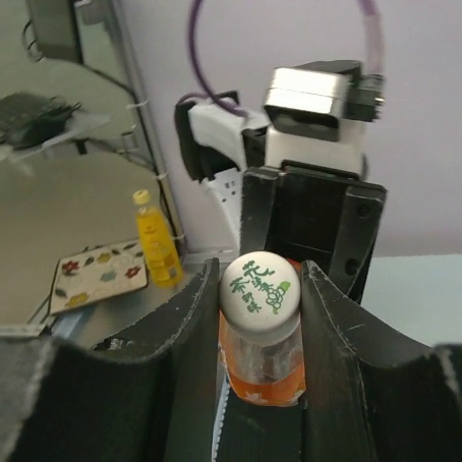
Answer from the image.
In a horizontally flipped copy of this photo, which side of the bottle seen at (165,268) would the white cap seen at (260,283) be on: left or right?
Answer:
Left.
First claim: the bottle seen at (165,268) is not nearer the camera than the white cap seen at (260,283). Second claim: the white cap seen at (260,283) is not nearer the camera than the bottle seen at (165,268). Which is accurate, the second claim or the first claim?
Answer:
The first claim.
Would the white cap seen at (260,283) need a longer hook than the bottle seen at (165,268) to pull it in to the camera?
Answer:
No.
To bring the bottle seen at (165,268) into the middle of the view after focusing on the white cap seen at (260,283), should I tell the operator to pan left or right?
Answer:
Left.
